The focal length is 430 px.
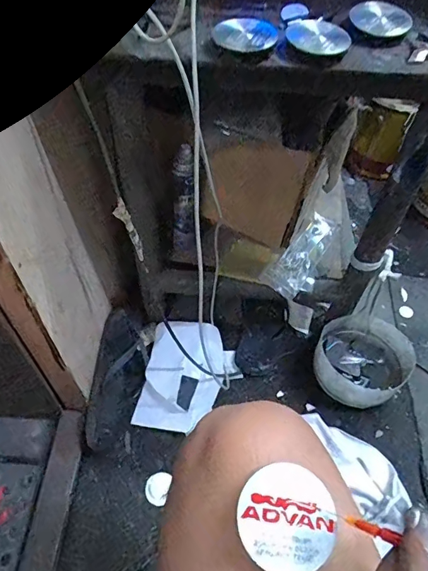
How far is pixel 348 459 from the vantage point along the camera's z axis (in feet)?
2.212

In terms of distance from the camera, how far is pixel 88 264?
65.0cm

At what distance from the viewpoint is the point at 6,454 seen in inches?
27.43

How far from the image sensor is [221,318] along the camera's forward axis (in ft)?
2.759

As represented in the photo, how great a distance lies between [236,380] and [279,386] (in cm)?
7.9

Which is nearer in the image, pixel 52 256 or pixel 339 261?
pixel 52 256

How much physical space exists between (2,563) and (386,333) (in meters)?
0.704

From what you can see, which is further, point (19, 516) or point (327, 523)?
point (19, 516)

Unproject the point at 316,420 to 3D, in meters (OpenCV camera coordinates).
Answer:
(0.168, 0.222, 0.707)

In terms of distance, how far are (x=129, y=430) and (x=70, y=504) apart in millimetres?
136

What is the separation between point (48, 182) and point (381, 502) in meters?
0.631

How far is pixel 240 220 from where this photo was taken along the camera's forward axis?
73.1 cm

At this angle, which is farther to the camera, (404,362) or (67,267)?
(404,362)

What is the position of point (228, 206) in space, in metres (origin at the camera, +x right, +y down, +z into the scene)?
(0.025, -0.133, 0.724)

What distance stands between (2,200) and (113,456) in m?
0.461

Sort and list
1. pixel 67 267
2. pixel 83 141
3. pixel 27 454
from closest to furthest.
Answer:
pixel 67 267 < pixel 83 141 < pixel 27 454

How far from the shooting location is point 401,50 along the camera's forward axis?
0.396 metres

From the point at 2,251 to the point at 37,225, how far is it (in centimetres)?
7.2

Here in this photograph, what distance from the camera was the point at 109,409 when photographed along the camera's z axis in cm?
70.4

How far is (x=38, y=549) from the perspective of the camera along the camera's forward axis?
0.614 metres

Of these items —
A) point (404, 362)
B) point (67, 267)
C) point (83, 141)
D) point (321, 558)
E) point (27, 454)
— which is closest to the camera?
point (321, 558)

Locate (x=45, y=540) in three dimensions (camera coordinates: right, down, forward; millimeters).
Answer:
(-241, 365, 620)

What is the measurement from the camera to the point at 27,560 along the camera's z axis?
60.8 centimetres
